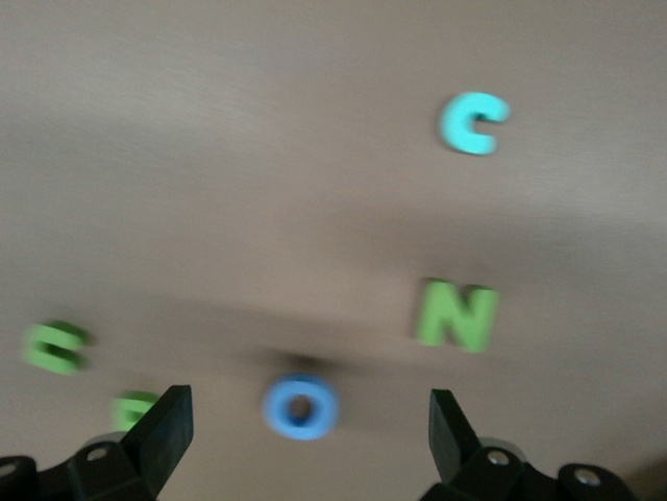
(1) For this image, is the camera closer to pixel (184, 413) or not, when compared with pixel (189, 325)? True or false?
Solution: true
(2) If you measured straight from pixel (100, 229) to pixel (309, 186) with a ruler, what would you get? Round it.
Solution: That's roughly 0.10 m.
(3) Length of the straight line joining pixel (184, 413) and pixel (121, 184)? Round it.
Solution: Estimated: 0.11 m.
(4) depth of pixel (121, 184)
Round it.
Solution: Its depth is about 0.19 m.
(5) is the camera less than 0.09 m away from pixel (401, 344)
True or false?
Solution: false
